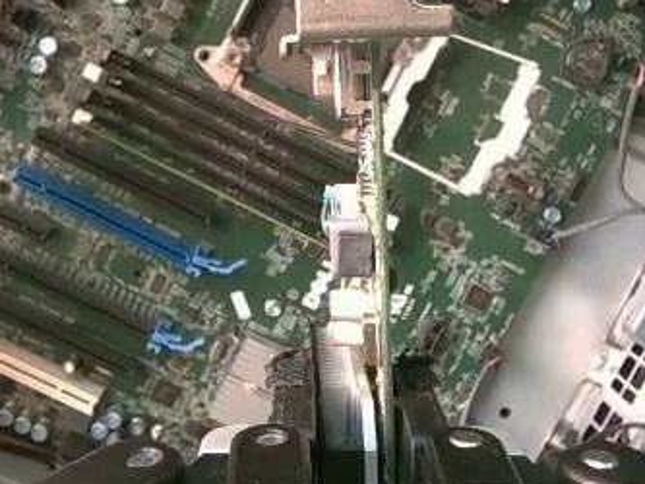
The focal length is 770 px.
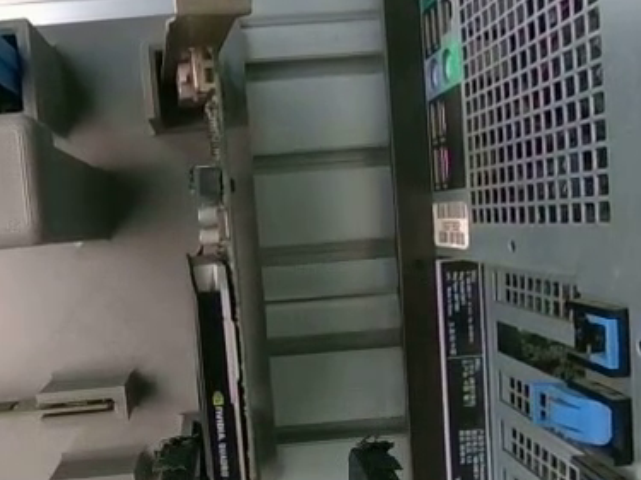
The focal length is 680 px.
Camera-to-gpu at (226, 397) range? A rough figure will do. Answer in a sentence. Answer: From the viewpoint of this photo, the gpu at (226, 397) is 0.21 m away.
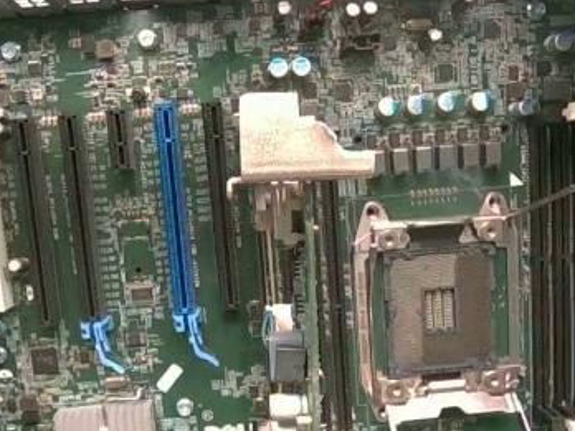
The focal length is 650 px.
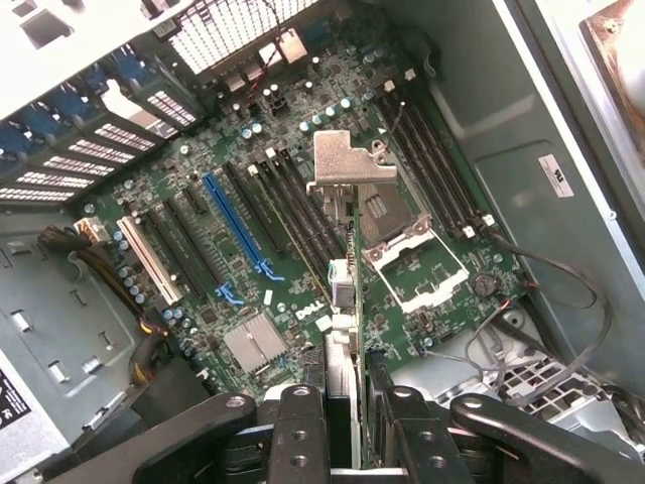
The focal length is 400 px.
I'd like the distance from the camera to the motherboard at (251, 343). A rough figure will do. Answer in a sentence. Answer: The estimated depth of the motherboard at (251, 343) from the camera is 0.36 m.
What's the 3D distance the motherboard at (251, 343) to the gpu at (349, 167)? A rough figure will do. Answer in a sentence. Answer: Measured in 3D, the distance from the motherboard at (251, 343) to the gpu at (349, 167) is 0.26 m.
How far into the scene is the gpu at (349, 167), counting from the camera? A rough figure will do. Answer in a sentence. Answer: The z-distance from the camera to the gpu at (349, 167) is 0.13 m.
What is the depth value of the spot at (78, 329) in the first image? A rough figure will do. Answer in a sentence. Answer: The distance between the lens and the spot at (78, 329) in the first image is 0.37 m.
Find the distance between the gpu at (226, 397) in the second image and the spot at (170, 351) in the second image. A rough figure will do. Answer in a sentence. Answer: From the gpu at (226, 397) in the second image to the spot at (170, 351) in the second image it is 0.08 m.
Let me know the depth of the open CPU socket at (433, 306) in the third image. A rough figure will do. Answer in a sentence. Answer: The distance between the lens and the open CPU socket at (433, 306) in the third image is 0.30 m.
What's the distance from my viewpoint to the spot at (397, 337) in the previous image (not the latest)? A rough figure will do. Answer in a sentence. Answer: Relative to the camera, the spot at (397, 337) in the previous image (not the latest) sits at a depth of 0.30 m.
